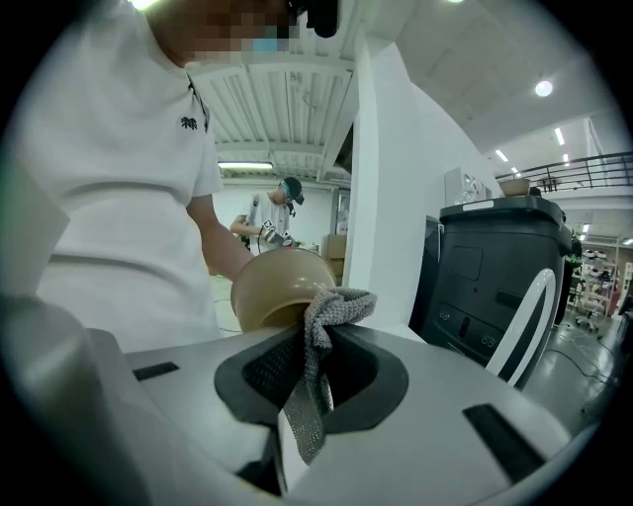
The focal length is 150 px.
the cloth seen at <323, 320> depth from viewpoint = 9.3 centimeters
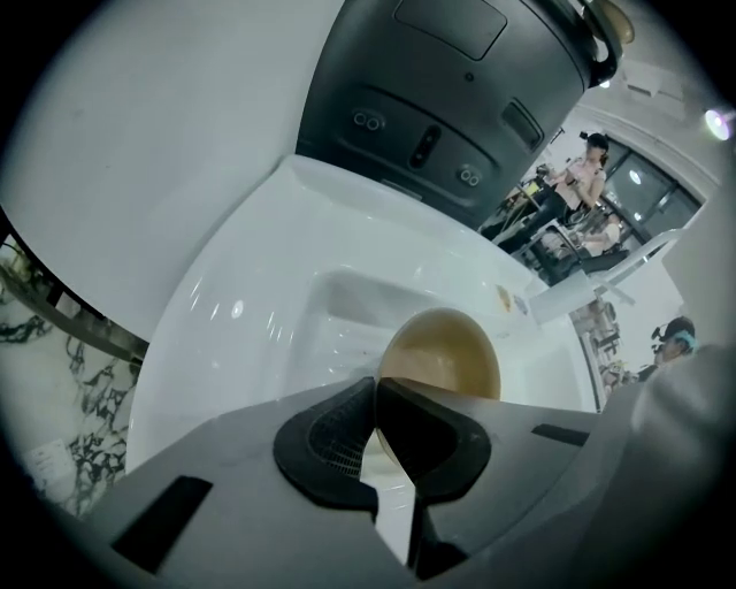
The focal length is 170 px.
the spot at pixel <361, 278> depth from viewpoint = 13.8 centimeters
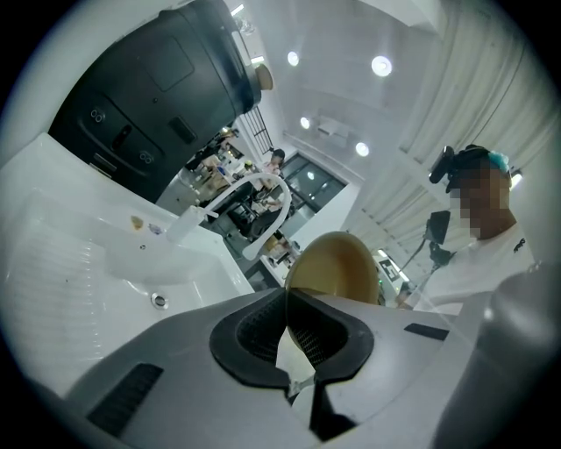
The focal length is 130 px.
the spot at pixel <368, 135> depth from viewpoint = 296.8 centimeters
